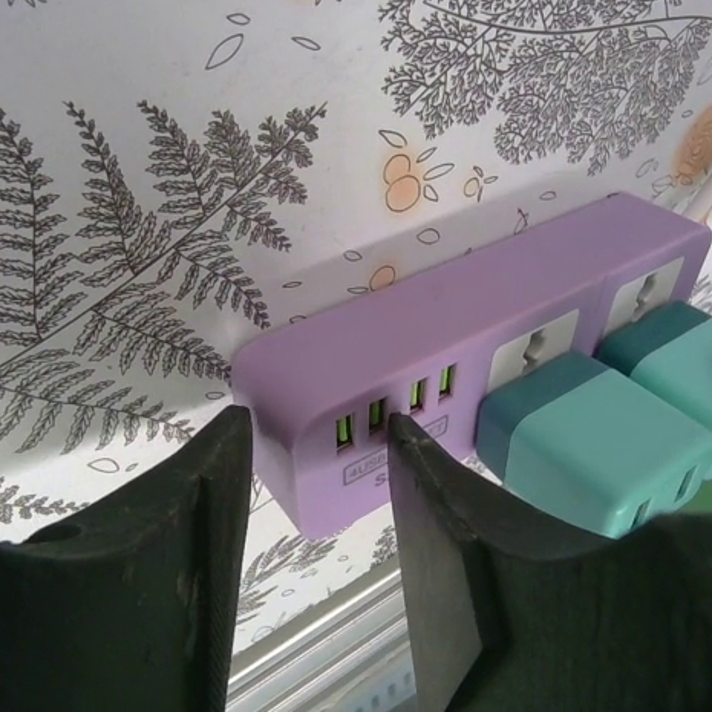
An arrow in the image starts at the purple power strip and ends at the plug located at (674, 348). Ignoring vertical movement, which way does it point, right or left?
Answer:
right
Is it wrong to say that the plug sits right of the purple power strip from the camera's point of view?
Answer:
no
